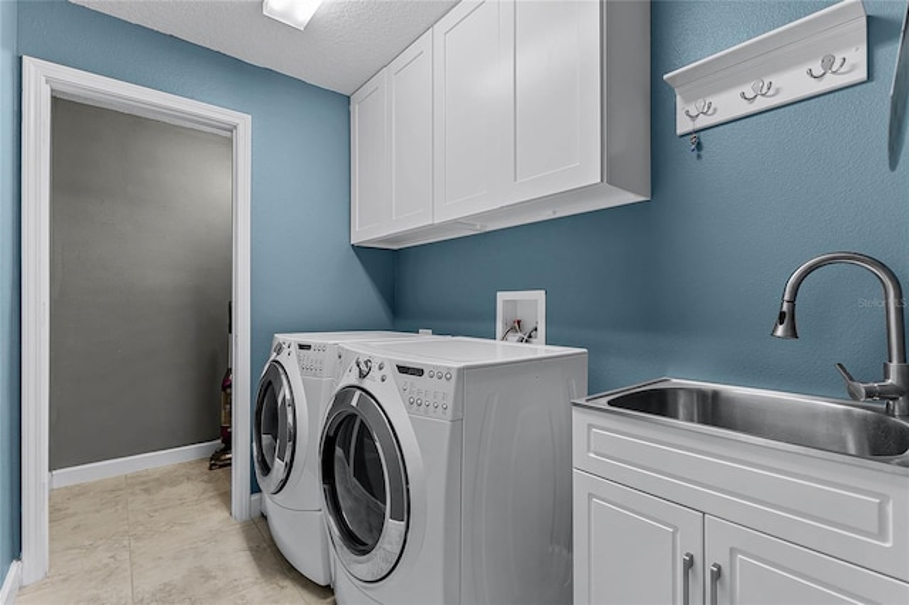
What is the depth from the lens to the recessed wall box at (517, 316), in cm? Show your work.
Edges: (531, 290), (531, 343)
Real size parallel to the image plane ≈ 25.6 cm
Size in pixels = 343 - 290 = 53 px
Focal length ≈ 430 px
Distance from the camera = focal length · real size / size in pixels = 430 · 25.6 / 53 = 207.7 cm
